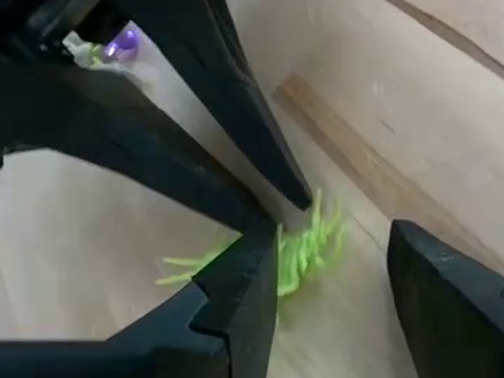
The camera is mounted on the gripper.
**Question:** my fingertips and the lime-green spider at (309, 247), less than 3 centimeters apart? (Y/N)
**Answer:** Y

